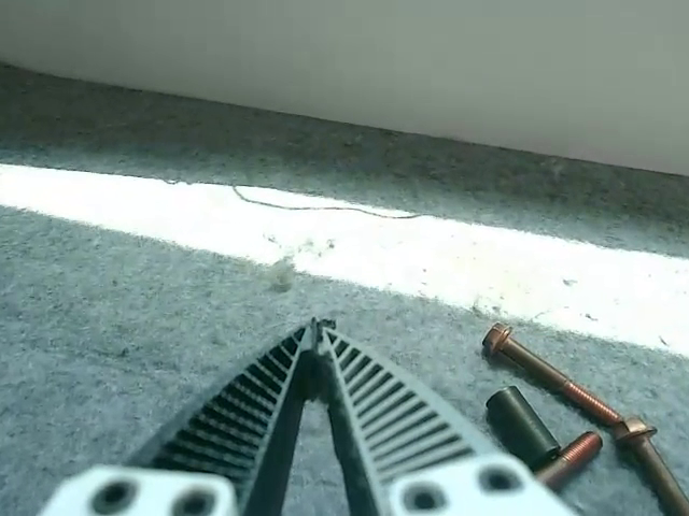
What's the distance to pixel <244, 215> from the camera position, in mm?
348 mm
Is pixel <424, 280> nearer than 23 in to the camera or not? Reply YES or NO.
YES
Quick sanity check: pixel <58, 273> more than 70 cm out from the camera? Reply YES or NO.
NO
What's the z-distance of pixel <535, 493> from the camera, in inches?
2.8 in
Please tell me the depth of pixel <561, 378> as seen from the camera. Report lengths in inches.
10.1 in
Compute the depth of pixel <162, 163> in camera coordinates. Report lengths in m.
0.388 m
